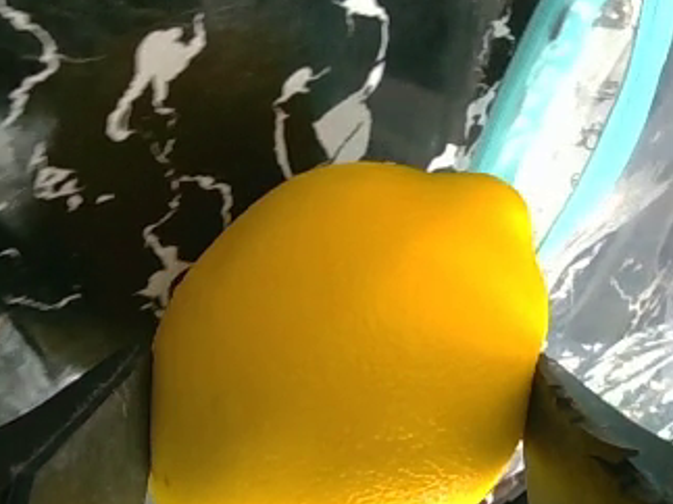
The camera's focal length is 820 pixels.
- sensor-to-yellow fruit at pixel 349,371 distance: 12.0 centimeters
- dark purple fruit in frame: No
